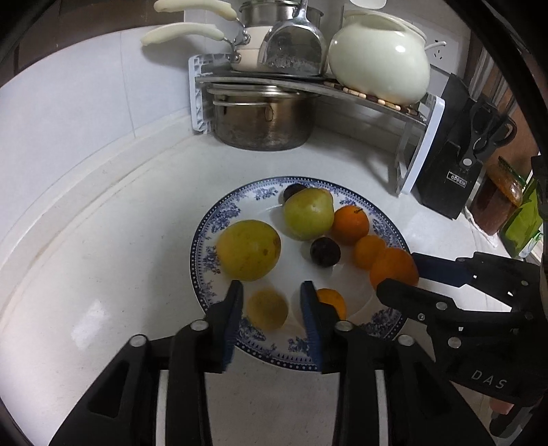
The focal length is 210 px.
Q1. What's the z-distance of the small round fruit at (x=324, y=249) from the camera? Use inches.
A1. 6.9

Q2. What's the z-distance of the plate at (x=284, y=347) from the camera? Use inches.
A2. 5.1

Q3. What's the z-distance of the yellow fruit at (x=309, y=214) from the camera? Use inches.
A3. 7.0

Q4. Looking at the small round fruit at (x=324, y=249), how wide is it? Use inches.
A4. 1.0

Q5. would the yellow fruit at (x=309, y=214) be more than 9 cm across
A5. No

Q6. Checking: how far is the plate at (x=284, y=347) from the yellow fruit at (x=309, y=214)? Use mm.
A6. 109

